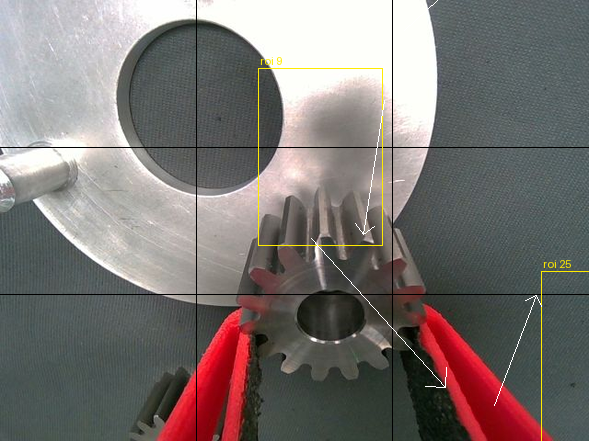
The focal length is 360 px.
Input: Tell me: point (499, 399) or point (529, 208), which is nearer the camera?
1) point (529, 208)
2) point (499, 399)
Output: 2)
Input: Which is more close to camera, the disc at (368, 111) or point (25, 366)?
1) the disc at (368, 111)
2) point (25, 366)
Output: 1)
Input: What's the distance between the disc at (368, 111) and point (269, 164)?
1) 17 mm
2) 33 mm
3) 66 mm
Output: 2)
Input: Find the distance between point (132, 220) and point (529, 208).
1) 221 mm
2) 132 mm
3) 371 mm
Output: 2)
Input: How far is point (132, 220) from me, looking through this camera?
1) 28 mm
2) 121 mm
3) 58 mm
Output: 2)
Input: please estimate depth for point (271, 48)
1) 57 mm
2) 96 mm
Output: 2)
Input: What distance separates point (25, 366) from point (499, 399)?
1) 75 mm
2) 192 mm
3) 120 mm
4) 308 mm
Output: 2)
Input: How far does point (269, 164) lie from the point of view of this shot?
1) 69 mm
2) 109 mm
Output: 2)
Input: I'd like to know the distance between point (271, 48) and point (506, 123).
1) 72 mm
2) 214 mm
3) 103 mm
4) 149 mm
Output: 1)
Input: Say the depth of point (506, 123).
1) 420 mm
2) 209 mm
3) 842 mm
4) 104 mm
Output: 4)
